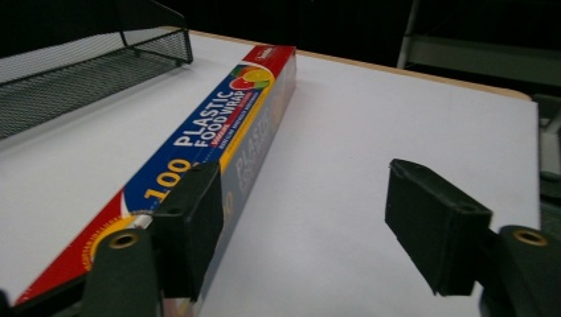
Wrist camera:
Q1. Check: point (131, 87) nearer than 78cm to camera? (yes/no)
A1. Yes

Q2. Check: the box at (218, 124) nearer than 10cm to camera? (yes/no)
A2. No

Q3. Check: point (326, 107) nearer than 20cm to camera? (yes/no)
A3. No

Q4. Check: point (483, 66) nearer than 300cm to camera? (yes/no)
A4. Yes

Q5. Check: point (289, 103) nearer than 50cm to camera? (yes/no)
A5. Yes

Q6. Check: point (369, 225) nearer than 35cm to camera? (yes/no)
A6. Yes

